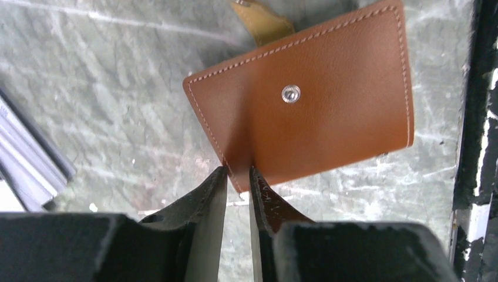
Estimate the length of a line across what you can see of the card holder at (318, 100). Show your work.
Real size: about 10.6 cm
Edges: (210, 142), (409, 68)
Size in the image = sqrt((409 - 210)^2 + (142 - 68)^2) = 212 px
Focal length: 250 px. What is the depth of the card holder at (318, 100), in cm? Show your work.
Depth = focal length * real size / size in the image = 250 * 10.6 / 212 = 12.5 cm
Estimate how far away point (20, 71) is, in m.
0.16
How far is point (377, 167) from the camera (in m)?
0.16
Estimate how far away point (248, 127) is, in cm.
13.8
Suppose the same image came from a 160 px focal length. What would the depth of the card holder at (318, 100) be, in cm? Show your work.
Depth = focal length * real size / size in the image = 160 * 10.6 / 212 = 8.0 cm
